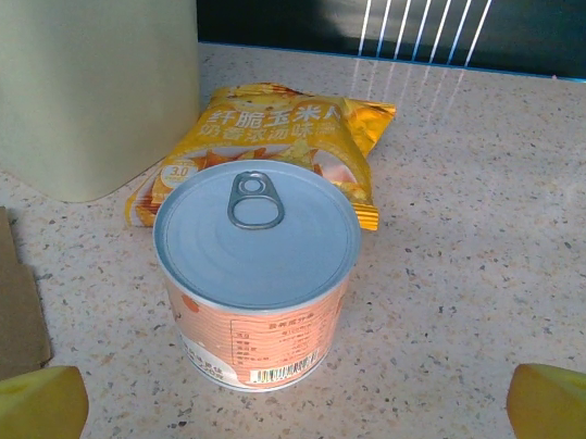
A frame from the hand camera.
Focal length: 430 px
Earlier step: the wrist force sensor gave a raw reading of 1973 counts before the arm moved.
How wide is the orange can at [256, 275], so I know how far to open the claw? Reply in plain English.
The estimated width of the orange can at [256, 275] is 7 cm.
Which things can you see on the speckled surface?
A tin can, a yellow snack bag, a pale rounded object, a brown piece
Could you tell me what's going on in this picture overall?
A speckled, light-coloured surface holds several objects seen from above, including a sealed container with a pull ring and a shiny packet behind it. A large pale rounded object stands at the upper left, and a piece of brown material pokes in at the left edge. Two yellowish gripper tips show at the bottom corners.
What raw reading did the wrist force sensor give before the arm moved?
1973 counts
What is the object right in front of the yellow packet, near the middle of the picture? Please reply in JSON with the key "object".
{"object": "tin can with a pull-tab lid"}
